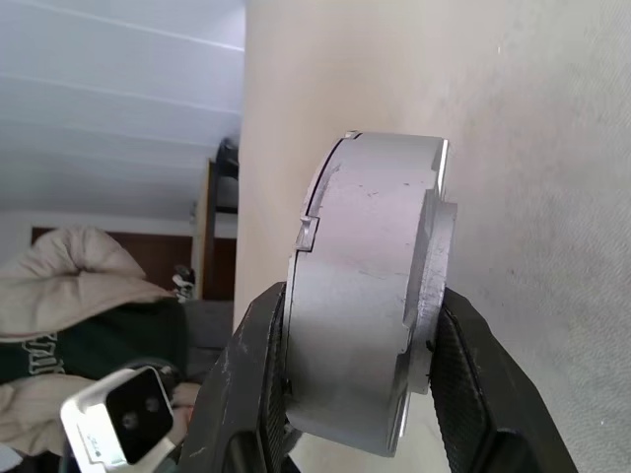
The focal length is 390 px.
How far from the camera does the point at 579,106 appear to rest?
0.364 feet

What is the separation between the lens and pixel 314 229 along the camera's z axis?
0.082 m

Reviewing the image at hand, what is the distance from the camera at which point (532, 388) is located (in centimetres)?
6.4

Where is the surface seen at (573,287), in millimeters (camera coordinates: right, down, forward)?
(75, 15, 110)

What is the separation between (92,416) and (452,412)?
17.0 centimetres

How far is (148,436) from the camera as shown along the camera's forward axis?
7.57 inches

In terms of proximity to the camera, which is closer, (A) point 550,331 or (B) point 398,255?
(B) point 398,255

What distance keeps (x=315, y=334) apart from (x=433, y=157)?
47 mm

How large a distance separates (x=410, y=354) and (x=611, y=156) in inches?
3.10

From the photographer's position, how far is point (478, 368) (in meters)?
0.067

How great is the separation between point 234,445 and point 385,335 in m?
0.033

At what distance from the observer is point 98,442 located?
17.3cm

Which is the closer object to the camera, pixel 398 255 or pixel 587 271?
pixel 398 255

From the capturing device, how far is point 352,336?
0.251ft

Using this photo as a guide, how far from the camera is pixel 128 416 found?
18.7 cm

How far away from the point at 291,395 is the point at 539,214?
94 millimetres

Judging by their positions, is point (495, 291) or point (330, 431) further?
point (495, 291)

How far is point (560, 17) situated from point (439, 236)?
3.55 inches

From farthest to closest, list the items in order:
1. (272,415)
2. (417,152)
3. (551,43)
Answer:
(551,43) > (417,152) > (272,415)

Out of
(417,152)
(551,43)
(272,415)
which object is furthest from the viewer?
(551,43)

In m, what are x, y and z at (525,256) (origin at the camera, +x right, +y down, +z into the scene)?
(0.069, 0.007, 0.124)

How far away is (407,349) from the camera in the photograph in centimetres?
7.5

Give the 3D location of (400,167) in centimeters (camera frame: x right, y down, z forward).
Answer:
(2.0, -1.5, 8.7)
